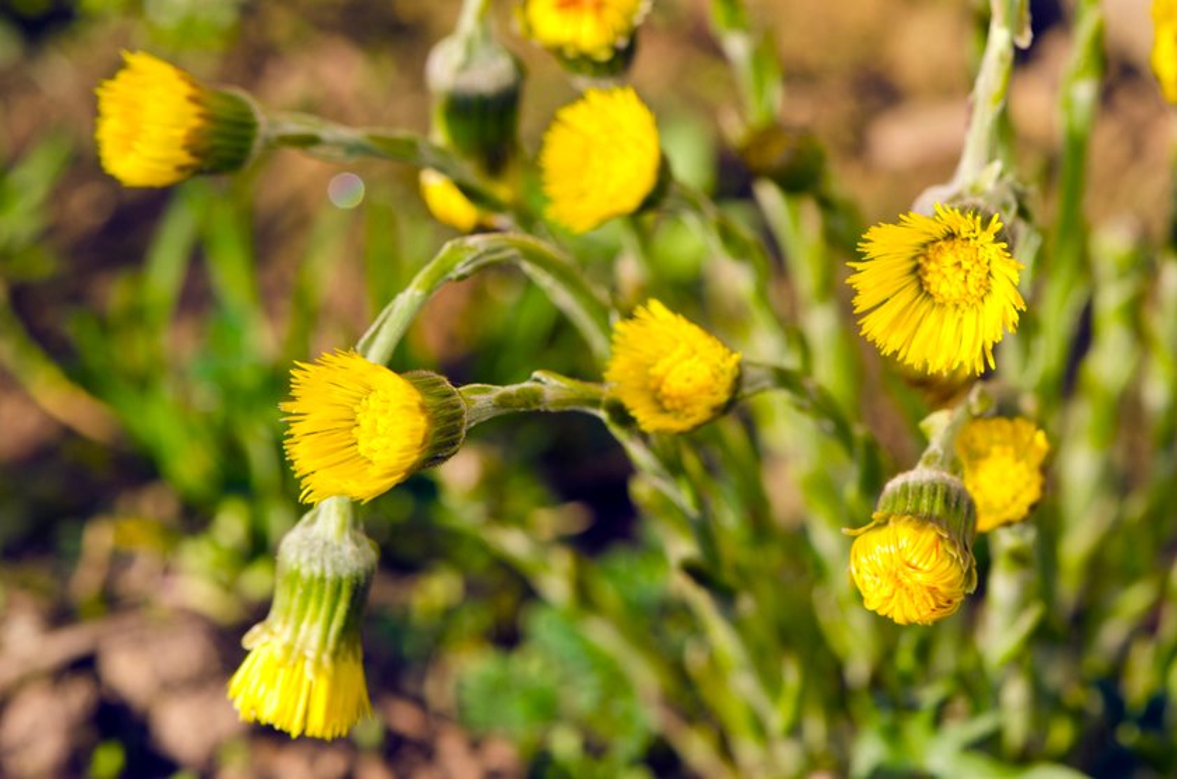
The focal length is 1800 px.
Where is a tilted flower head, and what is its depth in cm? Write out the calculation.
Location: (310, 631)
Endpoints: (290, 734), (338, 499)
Size in the image = √((338 - 290)² + (734 - 499)²) = 240 px
True size ≈ 3.0 cm
Distance from the camera = focal length × true size / size in the image = 1800 × 3.0 / 240 = 22.5 cm
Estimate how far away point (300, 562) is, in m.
0.22
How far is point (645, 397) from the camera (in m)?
0.22
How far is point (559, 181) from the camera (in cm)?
23.5
